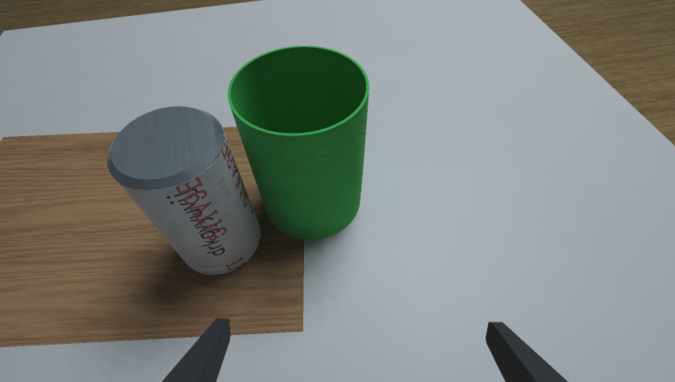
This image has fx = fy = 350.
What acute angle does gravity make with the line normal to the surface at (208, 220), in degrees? 90 degrees.
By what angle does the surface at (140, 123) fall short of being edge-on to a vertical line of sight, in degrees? 90 degrees.
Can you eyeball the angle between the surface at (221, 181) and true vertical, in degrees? 0 degrees.
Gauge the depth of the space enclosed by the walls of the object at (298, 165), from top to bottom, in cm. 12.3 centimeters.
